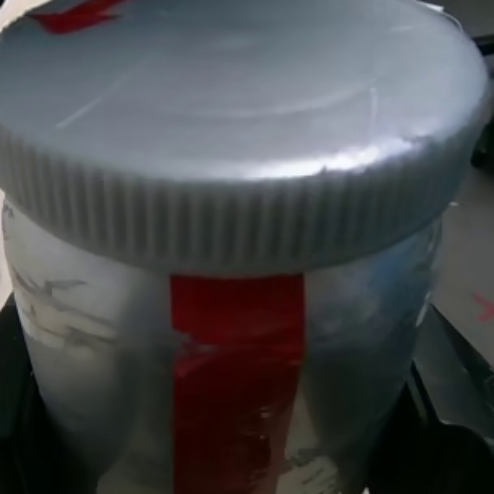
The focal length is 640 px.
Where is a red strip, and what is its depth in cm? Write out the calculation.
Pixel: (238, 366)
Edge pixels: (174, 408), (291, 406)
Size in pixels = √((291 - 174)² + (408 - 406)²) = 117 px
Real size ≈ 1.3 cm
Distance = focal length · real size / size in pixels = 640 · 1.3 / 117 = 7.1 cm
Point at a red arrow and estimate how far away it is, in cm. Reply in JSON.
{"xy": [88, 13], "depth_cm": 7.8}
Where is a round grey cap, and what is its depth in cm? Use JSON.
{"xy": [200, 122], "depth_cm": 5.9}
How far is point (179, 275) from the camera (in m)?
0.061
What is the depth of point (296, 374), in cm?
6.7
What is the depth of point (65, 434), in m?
0.084
